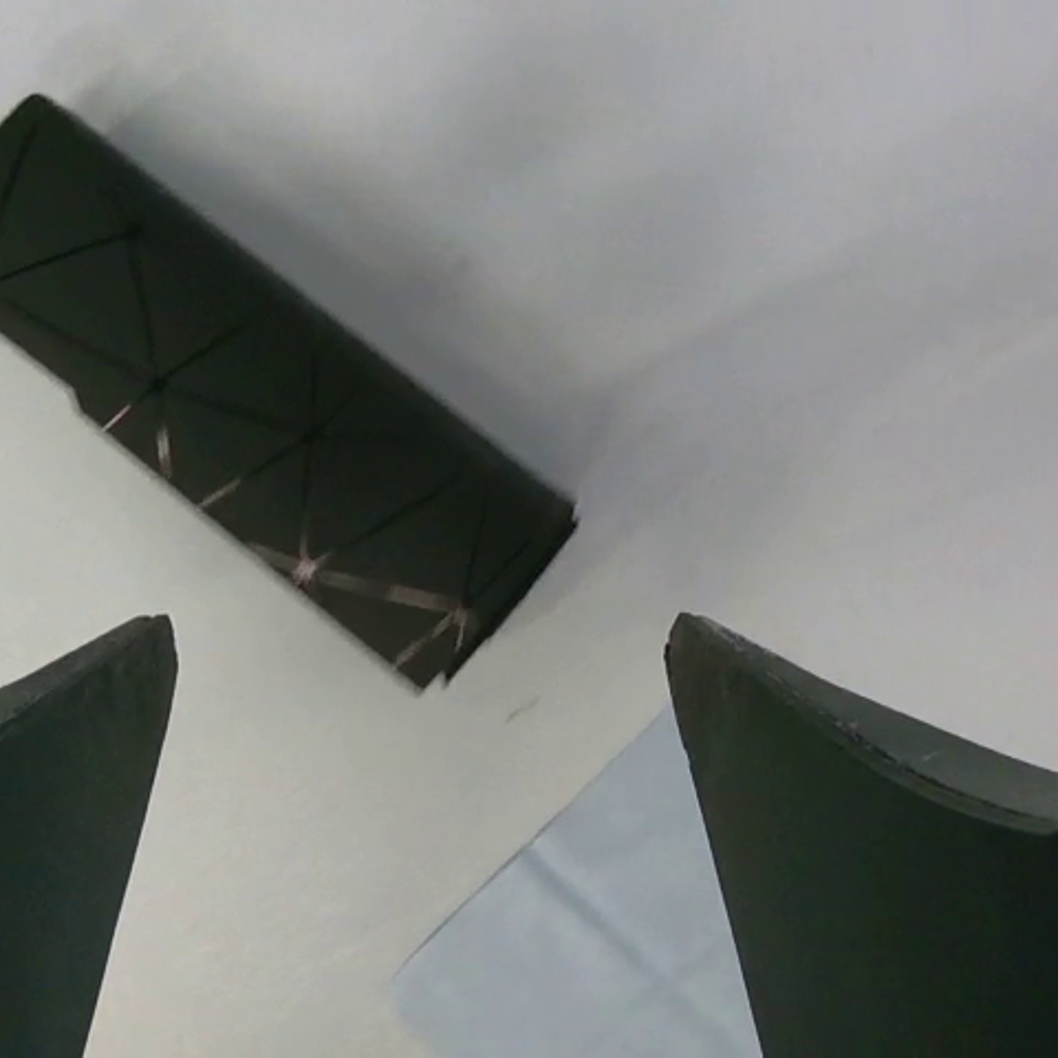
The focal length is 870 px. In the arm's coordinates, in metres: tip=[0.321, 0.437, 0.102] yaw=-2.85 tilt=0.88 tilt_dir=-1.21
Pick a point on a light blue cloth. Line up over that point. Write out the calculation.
Light blue cloth: pixel (594, 948)
Going straight down, the gripper lands at: (439, 604)
Gap right in the picture ~ 0.039 m
Gap up in the picture ~ -0.098 m
Picture right, in the arm's axes = (cos(yaw), sin(yaw)) = (cos(-2.85), sin(-2.85)) = (-0.958, -0.287)
Picture up, in the arm's axes = (-sin(yaw), cos(yaw)) = (0.287, -0.958)
Move = gap right * picture right + gap up * picture up = 0.039 * (-0.958, -0.287) + (-0.098) * (0.287, -0.958) = (-0.065, 0.083) m
New position = tip + move = (0.321, 0.437) + (-0.065, 0.083) = (0.256, 0.520) m
Length of the move = sqrt((-0.065)**2 + 0.083**2) = 0.105 m
Lined up already (within 0.02 m)? 0.105 >= 0.02, so no
